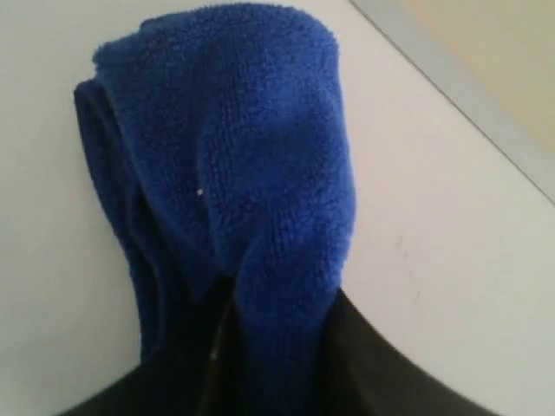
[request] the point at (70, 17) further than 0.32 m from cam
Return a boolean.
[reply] False
